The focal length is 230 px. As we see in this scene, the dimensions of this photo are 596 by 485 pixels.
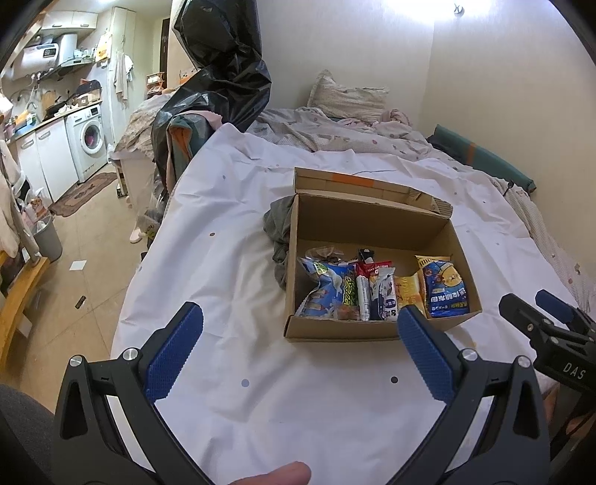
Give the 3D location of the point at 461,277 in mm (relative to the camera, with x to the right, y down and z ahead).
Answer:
(263, 62, 302)

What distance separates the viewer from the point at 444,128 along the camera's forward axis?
1.278 metres

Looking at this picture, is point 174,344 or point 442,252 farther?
point 442,252

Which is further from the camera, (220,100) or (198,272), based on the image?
(220,100)

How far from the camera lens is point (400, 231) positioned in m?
0.384

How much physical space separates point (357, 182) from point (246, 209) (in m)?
0.263

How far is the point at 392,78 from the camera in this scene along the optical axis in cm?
138.8

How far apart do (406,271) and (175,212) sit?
45.5 cm

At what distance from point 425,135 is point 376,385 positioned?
1983 millimetres

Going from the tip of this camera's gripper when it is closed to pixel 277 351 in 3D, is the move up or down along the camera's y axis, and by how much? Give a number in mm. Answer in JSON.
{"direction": "down", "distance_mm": 111}

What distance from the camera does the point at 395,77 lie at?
4.541ft

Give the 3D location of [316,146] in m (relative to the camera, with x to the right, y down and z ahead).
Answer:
(0.073, -0.399, 0.931)

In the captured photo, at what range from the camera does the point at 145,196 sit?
655 mm

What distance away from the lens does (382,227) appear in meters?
0.376

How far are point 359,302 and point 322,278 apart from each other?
6.5cm

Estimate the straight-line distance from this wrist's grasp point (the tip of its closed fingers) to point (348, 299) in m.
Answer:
0.183

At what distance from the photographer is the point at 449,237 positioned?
0.347m

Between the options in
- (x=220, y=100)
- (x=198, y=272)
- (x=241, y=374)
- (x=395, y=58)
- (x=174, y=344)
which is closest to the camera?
(x=174, y=344)

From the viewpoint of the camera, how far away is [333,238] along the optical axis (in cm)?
40.4

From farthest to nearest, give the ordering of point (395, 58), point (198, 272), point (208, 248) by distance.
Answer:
point (395, 58), point (208, 248), point (198, 272)

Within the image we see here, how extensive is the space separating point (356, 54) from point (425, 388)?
190.6 cm

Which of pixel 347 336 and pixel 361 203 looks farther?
pixel 361 203

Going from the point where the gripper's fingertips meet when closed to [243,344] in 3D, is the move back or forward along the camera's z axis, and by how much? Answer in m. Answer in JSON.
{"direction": "forward", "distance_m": 0.141}

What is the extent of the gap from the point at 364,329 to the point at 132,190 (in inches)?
38.57

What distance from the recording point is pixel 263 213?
510 millimetres

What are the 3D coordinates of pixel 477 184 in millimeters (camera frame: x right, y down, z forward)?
(731, -223, 716)

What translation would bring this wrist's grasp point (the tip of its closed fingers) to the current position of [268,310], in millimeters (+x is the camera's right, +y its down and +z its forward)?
(-46, 69, 192)
